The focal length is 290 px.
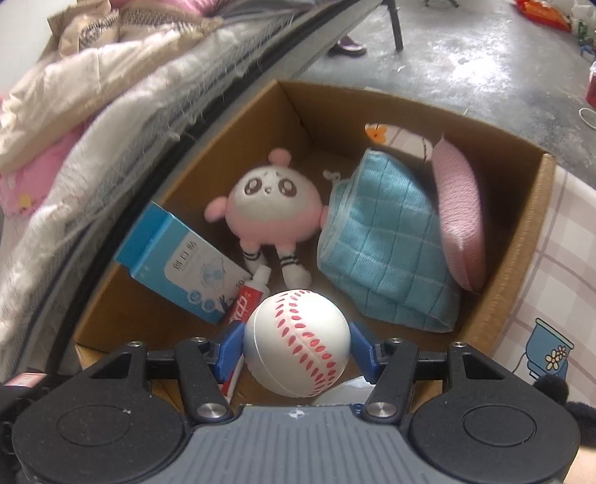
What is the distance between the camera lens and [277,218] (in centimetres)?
25.9

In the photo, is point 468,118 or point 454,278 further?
point 454,278

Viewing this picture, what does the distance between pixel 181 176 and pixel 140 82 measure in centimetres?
31.3

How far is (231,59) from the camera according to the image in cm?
45.6

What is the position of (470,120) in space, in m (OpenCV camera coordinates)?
(0.125, -0.090, 0.170)

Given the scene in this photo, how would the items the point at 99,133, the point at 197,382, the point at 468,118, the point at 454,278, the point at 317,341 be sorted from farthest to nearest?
the point at 99,133, the point at 454,278, the point at 468,118, the point at 317,341, the point at 197,382

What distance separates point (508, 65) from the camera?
0.81 m

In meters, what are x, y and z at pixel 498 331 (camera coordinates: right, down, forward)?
(0.096, 0.041, 0.110)

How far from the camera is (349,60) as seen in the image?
1096 mm

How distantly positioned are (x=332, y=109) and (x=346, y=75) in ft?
3.16

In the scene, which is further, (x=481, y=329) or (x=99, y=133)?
(x=99, y=133)

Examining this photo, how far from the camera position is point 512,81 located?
77.3 cm

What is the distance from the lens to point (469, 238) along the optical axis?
0.15m

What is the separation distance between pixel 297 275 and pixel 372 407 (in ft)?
0.69

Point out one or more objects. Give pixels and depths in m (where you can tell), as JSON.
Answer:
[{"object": "checked cloth", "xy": [563, 265]}, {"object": "blue carton", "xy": [178, 265], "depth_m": 0.250}, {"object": "blue towel", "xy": [381, 265], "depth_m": 0.243}, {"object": "box", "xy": [505, 270], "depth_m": 0.128}, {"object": "white baseball", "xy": [298, 342], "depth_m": 0.110}, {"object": "pink panda plush", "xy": [276, 217], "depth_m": 0.258}]

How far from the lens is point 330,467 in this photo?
0.132 ft

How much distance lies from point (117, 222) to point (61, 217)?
0.493 ft

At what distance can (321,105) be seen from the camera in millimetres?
277
